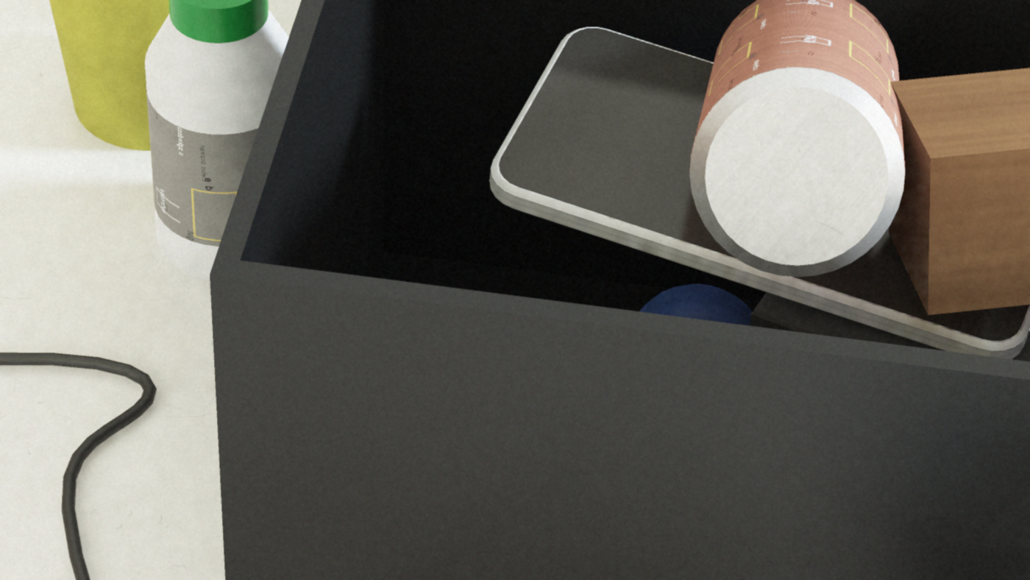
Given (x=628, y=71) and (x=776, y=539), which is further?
(x=628, y=71)

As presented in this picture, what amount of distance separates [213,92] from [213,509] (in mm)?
126

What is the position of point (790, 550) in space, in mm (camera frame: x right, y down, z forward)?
(68, 65, 776)

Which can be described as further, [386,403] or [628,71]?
[628,71]

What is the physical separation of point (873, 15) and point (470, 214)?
15.1 centimetres

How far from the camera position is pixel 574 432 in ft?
2.492

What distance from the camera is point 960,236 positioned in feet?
2.601

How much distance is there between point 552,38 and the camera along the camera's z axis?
0.927 metres

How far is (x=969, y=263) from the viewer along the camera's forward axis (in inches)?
31.38

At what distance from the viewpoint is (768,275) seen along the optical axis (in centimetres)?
83.0

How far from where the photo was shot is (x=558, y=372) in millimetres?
747

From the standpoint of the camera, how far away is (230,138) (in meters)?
0.948

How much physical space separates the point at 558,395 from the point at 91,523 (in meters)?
0.213

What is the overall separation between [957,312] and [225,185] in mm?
250

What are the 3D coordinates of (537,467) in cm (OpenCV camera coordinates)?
(0.6, 4.4, 77.0)

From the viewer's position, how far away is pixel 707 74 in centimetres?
88.0

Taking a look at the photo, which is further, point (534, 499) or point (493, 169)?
point (493, 169)

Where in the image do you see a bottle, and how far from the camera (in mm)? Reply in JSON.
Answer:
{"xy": [206, 118], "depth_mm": 943}
